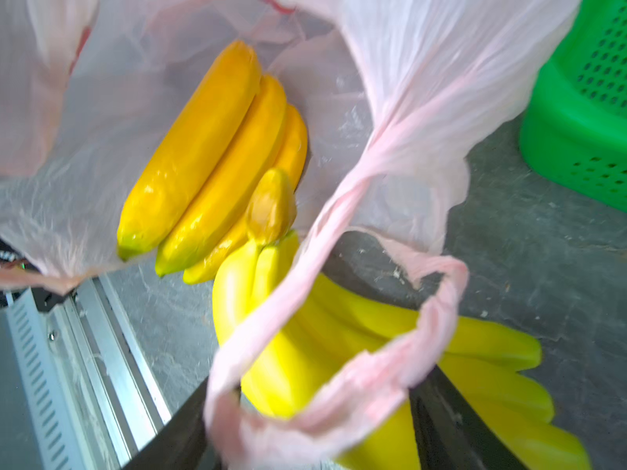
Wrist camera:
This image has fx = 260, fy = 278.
1. Give me the depth of the spot at (x=267, y=117).
a. 7.0cm b. 12.2cm c. 4.0cm d. 21.2cm
d.
2. Judging from the image, how far is the spot at (x=573, y=253) from the spot at (x=506, y=201)?
a. 5.3cm b. 9.7cm
a.
3. dist the spot at (x=153, y=351) to the spot at (x=557, y=208)?
a. 16.2cm b. 54.4cm c. 36.4cm d. 24.3cm
c.
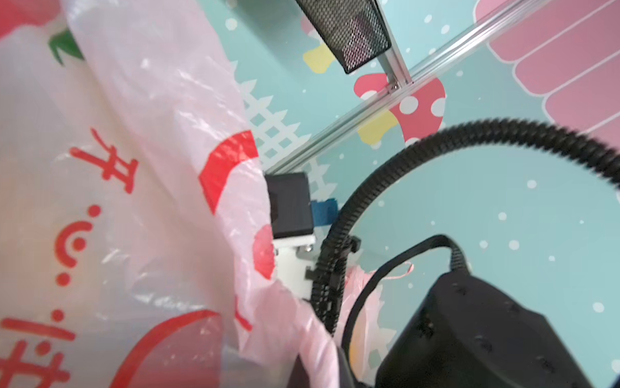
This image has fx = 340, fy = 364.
4. Give me the depth of the spot at (x=613, y=231).
a. 58.3cm b. 13.5cm c. 28.0cm d. 6.5cm
a.
5. Judging from the image, how far is the spot at (x=570, y=96) from the spot at (x=569, y=328)?
a. 41.8cm b. 71.7cm
a.
6. dist the spot at (x=461, y=333) to the spot at (x=329, y=137)?
a. 47.8cm b. 142.7cm c. 82.6cm
c.
